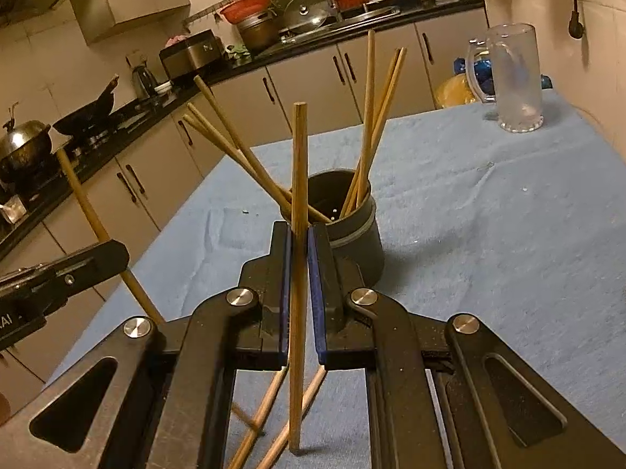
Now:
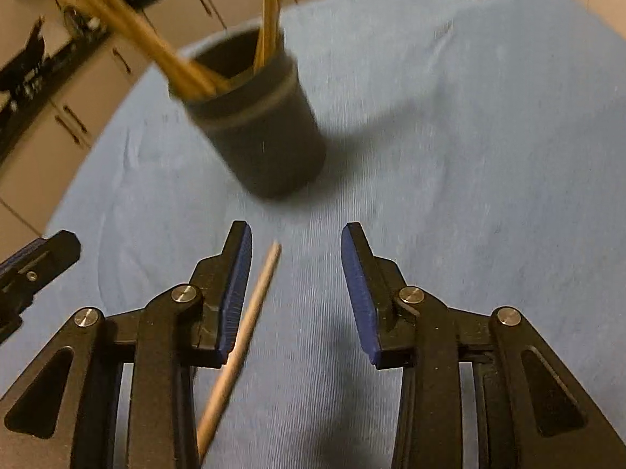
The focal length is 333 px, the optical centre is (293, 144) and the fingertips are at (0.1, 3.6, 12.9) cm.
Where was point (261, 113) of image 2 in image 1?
[350, 239]
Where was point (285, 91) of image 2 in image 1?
[366, 228]
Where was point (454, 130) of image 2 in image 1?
[481, 255]
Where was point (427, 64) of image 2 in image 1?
[469, 198]
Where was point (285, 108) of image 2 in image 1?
[363, 237]
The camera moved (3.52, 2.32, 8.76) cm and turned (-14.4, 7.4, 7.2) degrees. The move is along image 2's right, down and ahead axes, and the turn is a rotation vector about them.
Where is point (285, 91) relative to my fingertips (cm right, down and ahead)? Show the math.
In image 1: (366, 228)
Lens distortion: too large to triangulate
Depth ≈ 19.5 cm
Right of the camera = (x - centre x) * depth / focal length = (285 - 293) * 19.5 / 333 = -0.5 cm
Down from the camera = (y - centre y) * depth / focal length = (91 - 144) * 19.5 / 333 = -3.1 cm
Offset = (right, down, depth) - fingertips = (-0.5, -3.1, 19.5) - (0.1, 3.6, 12.9) = (-0.6, -6.7, 6.6) cm
Between the fingers? no
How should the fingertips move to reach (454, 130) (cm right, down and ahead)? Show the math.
In image 1: (481, 255)
Lens distortion: too large to triangulate
Depth ≈ 21.8 cm
Right of the camera ≈ 11.6 cm
Down from the camera ≈ -1.0 cm
Offset = (right, down, depth) - fingertips = (11.6, -1.0, 21.8) - (0.1, 3.6, 12.9) = (11.5, -4.6, 8.9) cm
Between the fingers? no
